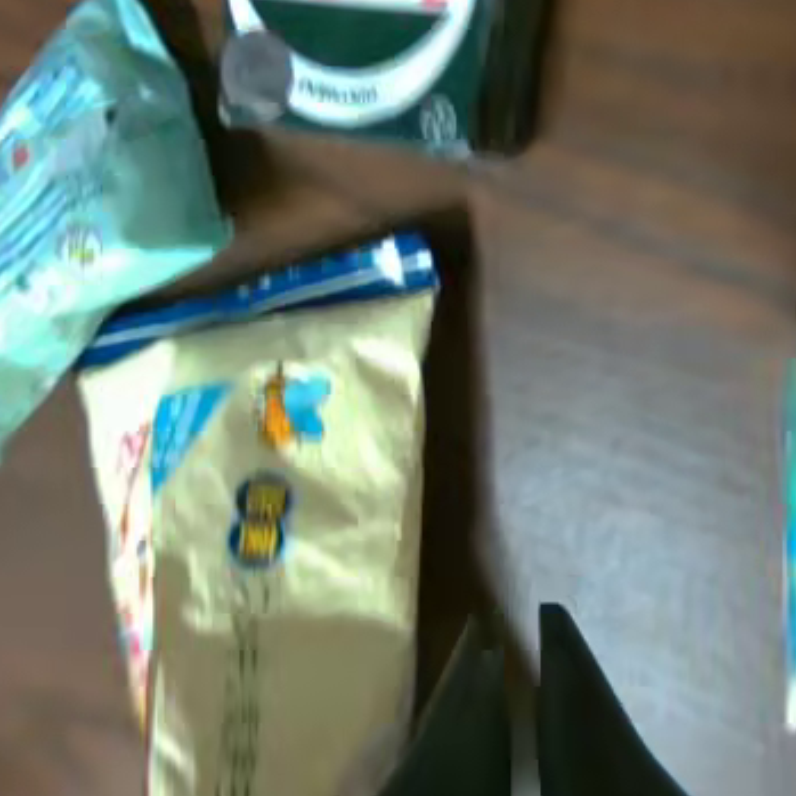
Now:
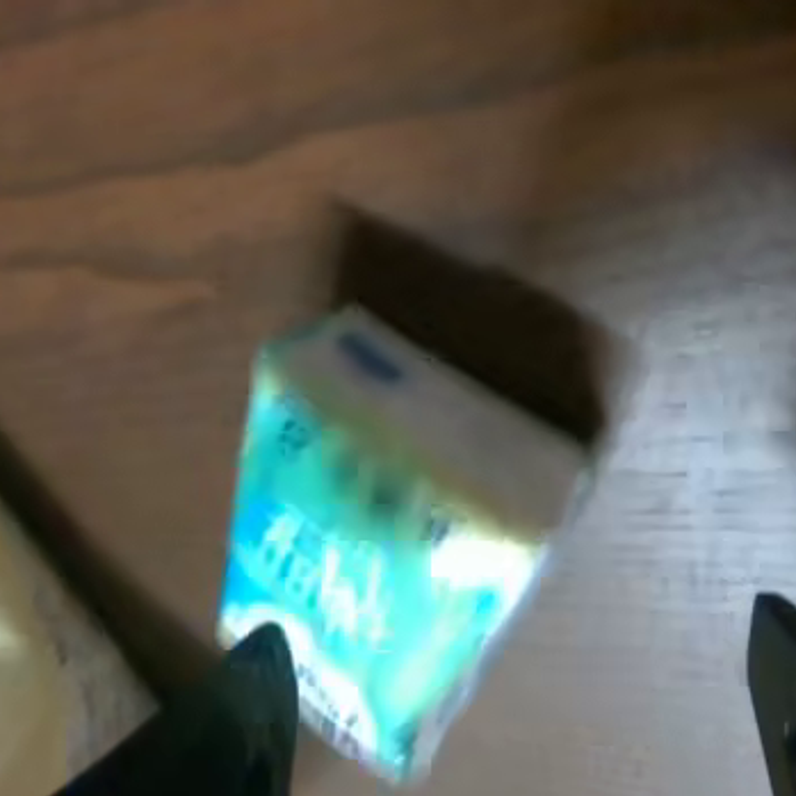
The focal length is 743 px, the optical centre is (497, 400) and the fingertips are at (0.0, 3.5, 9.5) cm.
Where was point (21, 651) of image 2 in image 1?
[405, 637]
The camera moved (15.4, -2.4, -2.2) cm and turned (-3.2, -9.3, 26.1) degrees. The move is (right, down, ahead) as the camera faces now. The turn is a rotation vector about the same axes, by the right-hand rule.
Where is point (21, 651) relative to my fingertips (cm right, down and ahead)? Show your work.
Match in image 1: (405, 637)
Lens distortion: small
With the camera's turn undone = (405, 637) rotated by (3.2, 9.3, -26.1) degrees = (625, 583)
Disparity in x = 625 − 21 = 604 px
Pixels from centre = 625 − 497 = 128 px
Depth = (focal length × move right − pixels from centre × move ahead) / disparity = (743 × 15.4 − 128 × (-2.2)) / 604 = (11442.2 − (-281.6)) / 604 = 11723.8 / 604 = 19.4 cm
Right of the camera ≈ -12.6 cm
Down from the camera ≈ 6.6 cm
From the fingertips = (right, down, depth) − fingertips = (-12.6, 6.6, 19.4) − (0.0, 3.5, 9.5) = (-12.6, 3.1, 9.9) cm
Is that point where the fingertips would close? no
